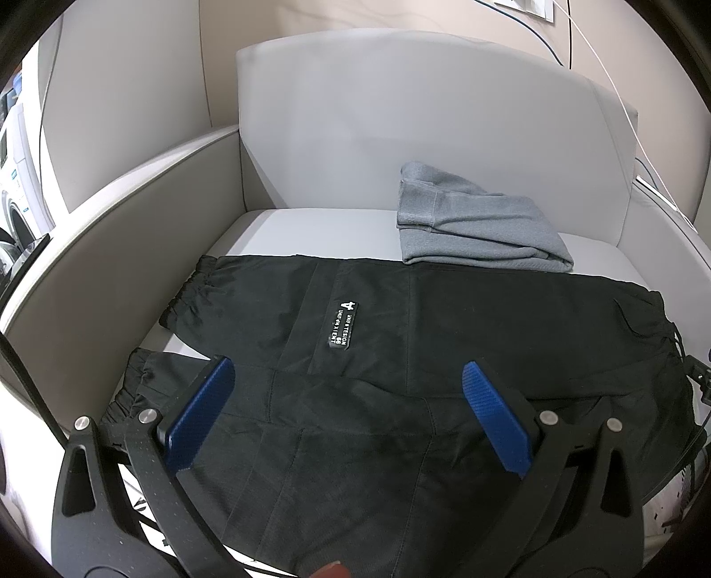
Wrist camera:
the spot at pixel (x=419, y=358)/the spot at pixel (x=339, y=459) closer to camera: The spot at pixel (x=339, y=459)
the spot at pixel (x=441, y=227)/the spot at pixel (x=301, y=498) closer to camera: The spot at pixel (x=301, y=498)
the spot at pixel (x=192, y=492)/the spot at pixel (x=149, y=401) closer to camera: The spot at pixel (x=192, y=492)
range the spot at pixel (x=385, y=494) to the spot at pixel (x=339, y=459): 0.059 m
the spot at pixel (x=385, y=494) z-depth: 0.200 m
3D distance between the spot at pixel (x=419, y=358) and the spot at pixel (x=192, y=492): 0.310 m
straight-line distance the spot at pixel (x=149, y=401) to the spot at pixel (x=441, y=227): 0.575 m
